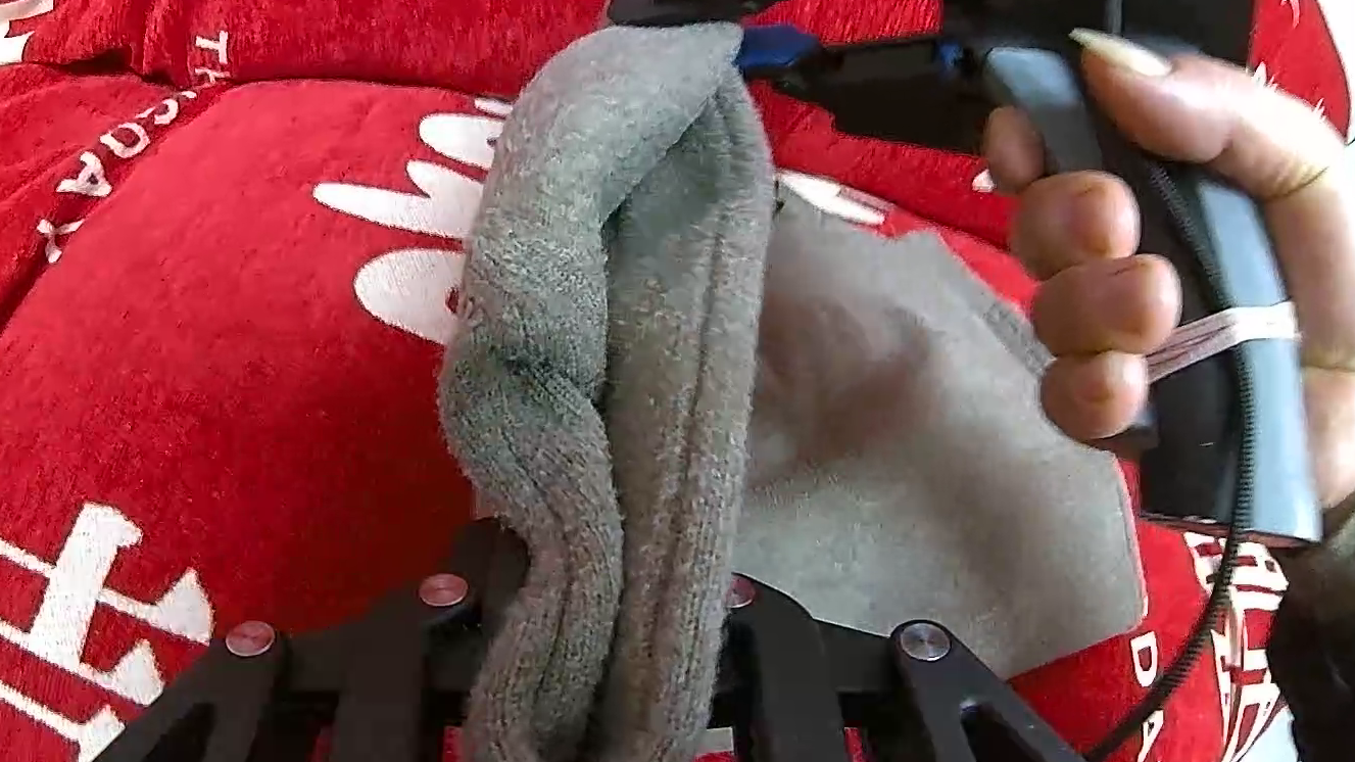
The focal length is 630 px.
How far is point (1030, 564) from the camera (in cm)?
21.4
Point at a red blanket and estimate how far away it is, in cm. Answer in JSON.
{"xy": [104, 339], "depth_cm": 19.4}
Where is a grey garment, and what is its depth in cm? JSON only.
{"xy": [597, 376], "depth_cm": 10.9}
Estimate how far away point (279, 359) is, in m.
0.209
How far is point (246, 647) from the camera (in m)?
0.065
